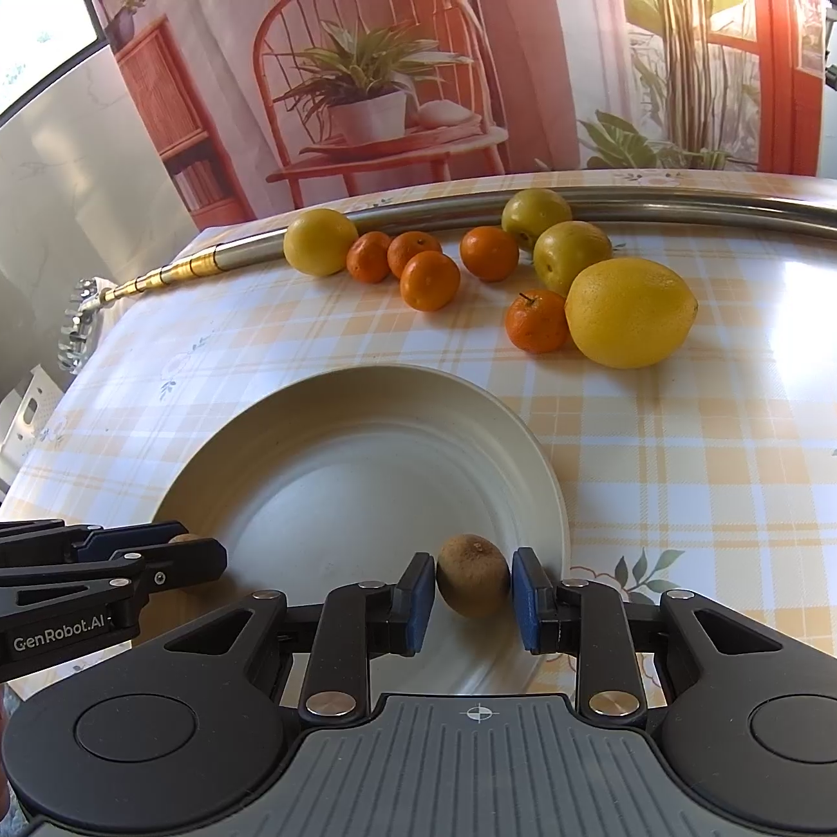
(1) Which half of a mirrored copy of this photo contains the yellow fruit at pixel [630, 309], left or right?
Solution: Left
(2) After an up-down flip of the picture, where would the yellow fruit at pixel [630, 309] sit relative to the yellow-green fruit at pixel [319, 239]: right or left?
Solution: Right
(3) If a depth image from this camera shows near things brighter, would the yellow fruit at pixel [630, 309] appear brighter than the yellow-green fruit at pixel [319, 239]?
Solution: Yes
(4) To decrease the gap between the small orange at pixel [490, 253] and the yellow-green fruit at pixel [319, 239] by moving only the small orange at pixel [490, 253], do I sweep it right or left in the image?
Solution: Left
